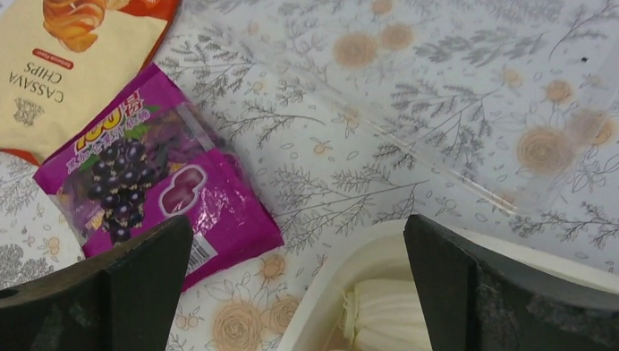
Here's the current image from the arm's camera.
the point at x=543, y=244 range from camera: 11.3 in
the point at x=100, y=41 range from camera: 15.1 in
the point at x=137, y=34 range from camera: 15.1 in
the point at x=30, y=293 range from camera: 2.9 in
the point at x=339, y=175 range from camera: 12.9 in
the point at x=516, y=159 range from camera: 12.2 in
